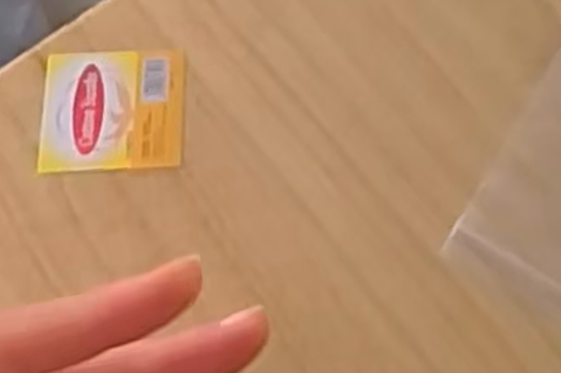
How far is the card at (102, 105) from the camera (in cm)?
29.2
